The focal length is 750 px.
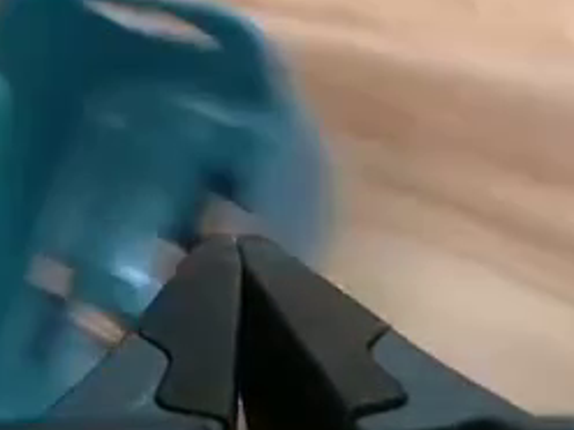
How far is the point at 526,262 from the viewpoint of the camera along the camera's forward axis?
25.4 cm

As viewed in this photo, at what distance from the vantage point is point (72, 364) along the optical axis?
30.4 cm

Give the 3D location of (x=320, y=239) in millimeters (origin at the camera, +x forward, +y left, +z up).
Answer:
(279, -11, -8)

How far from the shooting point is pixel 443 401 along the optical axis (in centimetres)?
6.5

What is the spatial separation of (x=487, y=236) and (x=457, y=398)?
20.0 cm

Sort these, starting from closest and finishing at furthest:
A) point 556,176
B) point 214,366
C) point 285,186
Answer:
point 214,366
point 556,176
point 285,186

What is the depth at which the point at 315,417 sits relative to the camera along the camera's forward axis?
70 mm

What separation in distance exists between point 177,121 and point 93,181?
0.151 feet

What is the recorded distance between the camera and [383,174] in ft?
0.90

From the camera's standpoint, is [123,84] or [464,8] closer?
[464,8]

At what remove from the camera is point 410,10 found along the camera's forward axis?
280 mm

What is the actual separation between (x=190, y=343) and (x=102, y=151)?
0.26 meters

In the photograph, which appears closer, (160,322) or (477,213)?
(160,322)

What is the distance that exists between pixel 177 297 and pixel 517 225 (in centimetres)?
19.4

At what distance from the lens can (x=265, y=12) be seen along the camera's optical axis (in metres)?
0.30

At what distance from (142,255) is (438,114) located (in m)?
0.13

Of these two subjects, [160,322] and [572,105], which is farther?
[572,105]

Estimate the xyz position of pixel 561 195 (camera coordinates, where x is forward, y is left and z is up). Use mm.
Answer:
(253, -85, 7)

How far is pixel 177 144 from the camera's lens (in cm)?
30.4

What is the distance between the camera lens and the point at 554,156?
0.26 m

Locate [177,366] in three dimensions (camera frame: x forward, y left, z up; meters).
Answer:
(0.067, 0.010, -0.013)

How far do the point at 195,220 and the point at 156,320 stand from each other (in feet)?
0.72

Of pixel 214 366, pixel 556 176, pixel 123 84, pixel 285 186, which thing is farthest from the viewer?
pixel 123 84
